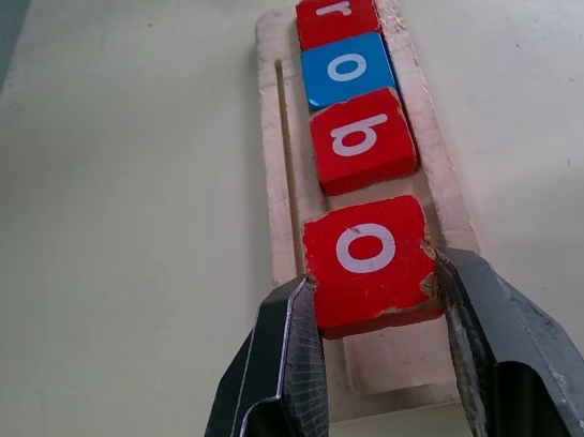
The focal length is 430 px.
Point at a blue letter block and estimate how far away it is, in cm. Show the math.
Location: (346, 69)
Opposite edges: (304, 82), (387, 57)
Apparent size = sqrt((387 - 304)^2 + (82 - 57)^2) = 87 px
True size: about 3.1 cm
Distance = focal length * true size / apparent size = 430 * 3.1 / 87 = 15.3 cm
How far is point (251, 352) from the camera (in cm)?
7.2
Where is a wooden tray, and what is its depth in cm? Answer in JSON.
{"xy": [387, 370], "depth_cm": 11.3}
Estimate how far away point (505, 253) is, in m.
0.124
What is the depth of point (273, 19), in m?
0.175
